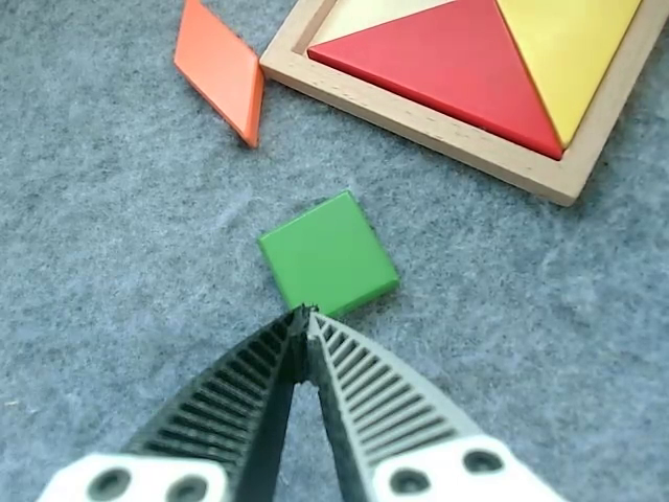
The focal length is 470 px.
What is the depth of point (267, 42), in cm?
19.0
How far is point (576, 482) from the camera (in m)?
0.130
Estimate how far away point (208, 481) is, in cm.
7.1
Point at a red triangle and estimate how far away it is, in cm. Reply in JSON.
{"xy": [438, 62], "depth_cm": 16.3}
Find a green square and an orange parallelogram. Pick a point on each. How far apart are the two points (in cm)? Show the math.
Green square: pixel (329, 255), depth ≈ 15.1 cm
Orange parallelogram: pixel (220, 70), depth ≈ 17.8 cm
Gap in the image plane ≈ 8.1 cm
Depth gap = 17.8 − 15.1 = 2.7 cm
Total distance = √(gap in the image plane² + depth gap²) = √(8.1² + 2.7²) = 8.5 cm
